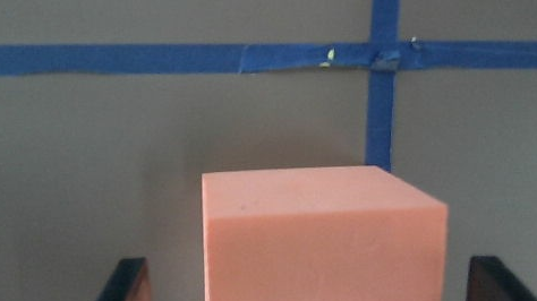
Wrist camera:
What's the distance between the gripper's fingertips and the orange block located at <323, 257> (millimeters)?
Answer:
30
